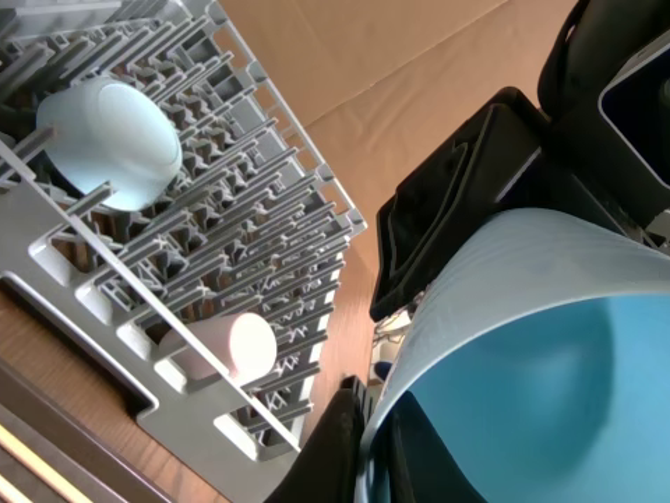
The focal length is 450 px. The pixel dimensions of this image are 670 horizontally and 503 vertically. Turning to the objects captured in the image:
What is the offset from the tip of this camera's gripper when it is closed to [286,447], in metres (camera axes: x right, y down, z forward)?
(-0.049, 0.141, 0.312)

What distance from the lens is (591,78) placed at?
0.629ft

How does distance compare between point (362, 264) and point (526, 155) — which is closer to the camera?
point (526, 155)

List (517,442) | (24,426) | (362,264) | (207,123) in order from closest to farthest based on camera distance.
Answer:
(517,442) → (24,426) → (207,123) → (362,264)

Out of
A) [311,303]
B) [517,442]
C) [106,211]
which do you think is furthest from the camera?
[311,303]

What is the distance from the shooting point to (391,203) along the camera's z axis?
17.4 centimetres

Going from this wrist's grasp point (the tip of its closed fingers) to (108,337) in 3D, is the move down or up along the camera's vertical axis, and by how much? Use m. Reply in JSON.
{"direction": "down", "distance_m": 0.029}

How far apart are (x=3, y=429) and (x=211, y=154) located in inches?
16.13

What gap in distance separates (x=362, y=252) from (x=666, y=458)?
904 mm

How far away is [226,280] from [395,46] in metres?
0.527

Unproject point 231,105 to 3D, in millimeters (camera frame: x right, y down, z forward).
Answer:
(-155, -220, 697)

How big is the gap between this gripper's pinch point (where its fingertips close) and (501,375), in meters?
0.049

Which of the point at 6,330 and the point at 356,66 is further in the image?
the point at 356,66

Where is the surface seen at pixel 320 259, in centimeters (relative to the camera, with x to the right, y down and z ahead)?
(-2.1, 1.2, 70.8)

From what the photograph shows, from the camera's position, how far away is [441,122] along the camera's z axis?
33.48 inches

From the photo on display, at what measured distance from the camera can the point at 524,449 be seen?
0.120m

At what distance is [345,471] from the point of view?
63mm

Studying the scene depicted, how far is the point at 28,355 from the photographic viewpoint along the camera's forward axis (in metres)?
0.343

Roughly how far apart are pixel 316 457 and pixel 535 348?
0.078m

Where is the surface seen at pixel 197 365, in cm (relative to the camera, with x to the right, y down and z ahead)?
(-10.7, 8.9, 36.4)

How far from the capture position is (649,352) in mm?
99

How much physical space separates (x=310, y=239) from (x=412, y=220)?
0.542m

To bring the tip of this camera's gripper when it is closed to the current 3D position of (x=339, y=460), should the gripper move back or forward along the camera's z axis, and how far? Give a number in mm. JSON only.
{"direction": "back", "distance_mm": 30}

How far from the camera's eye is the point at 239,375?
1.241 feet

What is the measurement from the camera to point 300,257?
2.249ft

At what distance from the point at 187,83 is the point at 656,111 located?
0.608 metres

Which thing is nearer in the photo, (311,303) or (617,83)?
(617,83)
